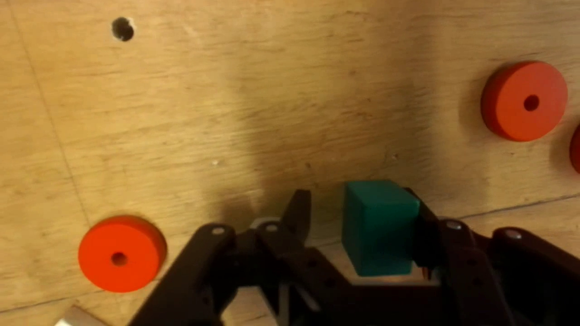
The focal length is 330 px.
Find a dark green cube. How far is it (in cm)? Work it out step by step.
Location: (385, 230)
Endpoints: (376, 276), (384, 180)
Size in the image = √((384 − 376)² + (276 − 180)²) = 96 px
Real size ≈ 4.4 cm
Distance = focal length × real size ÷ size in the image = 330 × 4.4 ÷ 96 = 15.1 cm
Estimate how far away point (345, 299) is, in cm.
7.9
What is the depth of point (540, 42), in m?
0.15
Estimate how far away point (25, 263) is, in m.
0.16
